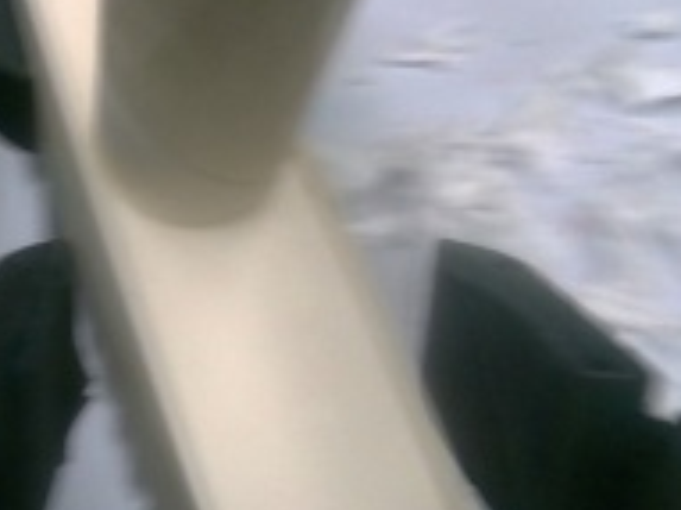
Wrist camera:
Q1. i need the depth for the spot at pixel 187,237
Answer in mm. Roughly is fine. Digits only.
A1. 88

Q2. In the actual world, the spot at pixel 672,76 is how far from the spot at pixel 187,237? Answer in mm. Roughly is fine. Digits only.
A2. 271

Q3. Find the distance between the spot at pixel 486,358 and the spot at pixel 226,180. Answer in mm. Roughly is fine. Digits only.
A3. 36

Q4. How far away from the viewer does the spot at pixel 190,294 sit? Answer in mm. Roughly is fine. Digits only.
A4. 85

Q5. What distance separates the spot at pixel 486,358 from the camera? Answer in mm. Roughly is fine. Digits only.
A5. 91

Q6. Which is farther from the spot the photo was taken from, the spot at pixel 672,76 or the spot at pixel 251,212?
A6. spot at pixel 672,76

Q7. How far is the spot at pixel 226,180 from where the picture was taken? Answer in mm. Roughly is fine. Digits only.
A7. 88

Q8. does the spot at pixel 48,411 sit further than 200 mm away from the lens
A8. no

